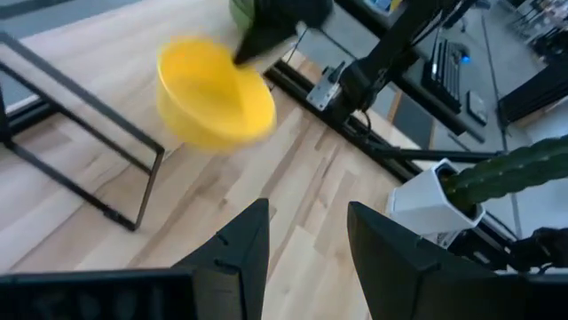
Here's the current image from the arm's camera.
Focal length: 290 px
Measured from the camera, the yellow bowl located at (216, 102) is 31 centimeters away.
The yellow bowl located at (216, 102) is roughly 11 centimeters across.
